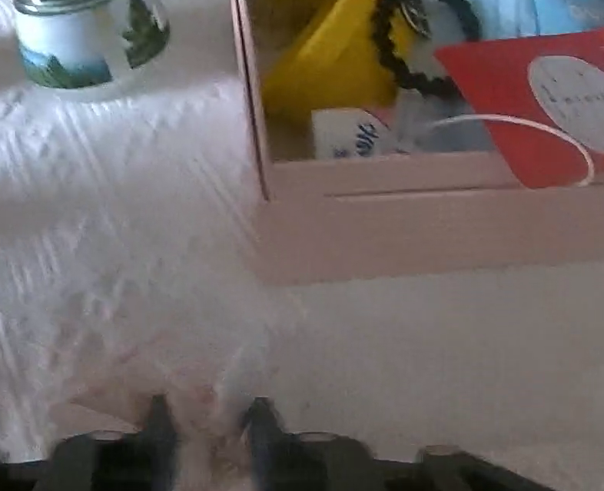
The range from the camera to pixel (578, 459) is 19cm.
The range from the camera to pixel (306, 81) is 23cm.
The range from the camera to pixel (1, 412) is 19cm.
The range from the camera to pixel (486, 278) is 24cm.
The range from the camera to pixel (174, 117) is 29cm.
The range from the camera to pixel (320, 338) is 22cm.
